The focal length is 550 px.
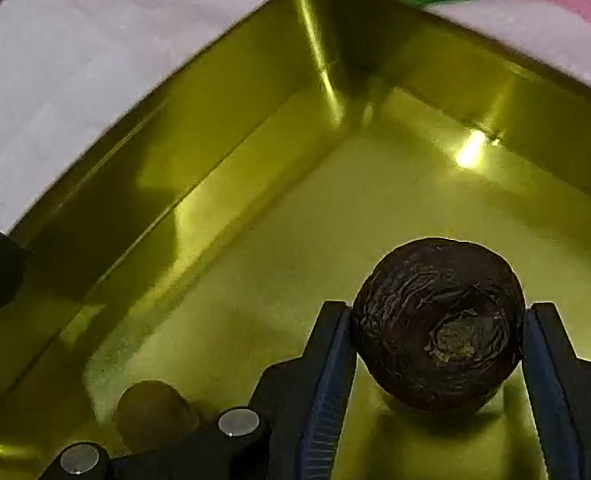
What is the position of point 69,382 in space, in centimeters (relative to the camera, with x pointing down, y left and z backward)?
(5.3, 8.6, -18.7)

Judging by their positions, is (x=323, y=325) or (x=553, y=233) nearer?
(x=323, y=325)

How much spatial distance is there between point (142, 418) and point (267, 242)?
7.5cm

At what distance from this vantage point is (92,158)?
0.167m

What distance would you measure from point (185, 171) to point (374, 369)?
0.369 ft

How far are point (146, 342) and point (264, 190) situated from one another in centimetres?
6.9

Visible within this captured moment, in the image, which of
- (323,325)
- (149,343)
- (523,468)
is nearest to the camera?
(323,325)

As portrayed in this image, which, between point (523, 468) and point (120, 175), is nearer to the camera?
point (523, 468)

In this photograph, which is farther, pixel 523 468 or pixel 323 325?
pixel 523 468

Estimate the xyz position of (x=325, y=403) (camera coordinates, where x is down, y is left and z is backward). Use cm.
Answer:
(2.9, -0.4, -9.4)

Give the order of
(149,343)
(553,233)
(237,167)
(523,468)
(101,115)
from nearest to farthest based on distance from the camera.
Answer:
(523,468) → (553,233) → (149,343) → (237,167) → (101,115)

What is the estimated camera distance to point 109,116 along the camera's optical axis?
0.234 m

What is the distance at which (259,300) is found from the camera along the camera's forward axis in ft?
0.592

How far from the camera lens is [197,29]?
0.803ft

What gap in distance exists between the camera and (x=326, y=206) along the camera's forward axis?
19.0 cm

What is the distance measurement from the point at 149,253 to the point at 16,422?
0.289ft

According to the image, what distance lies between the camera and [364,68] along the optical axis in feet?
0.681

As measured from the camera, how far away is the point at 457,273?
111mm

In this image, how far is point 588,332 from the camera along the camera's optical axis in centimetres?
14.5

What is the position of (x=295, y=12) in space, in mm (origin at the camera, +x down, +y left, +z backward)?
(-82, 3, -188)

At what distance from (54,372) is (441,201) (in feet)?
0.511

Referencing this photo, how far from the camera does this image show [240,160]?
208 millimetres

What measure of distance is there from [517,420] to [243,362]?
0.085 meters
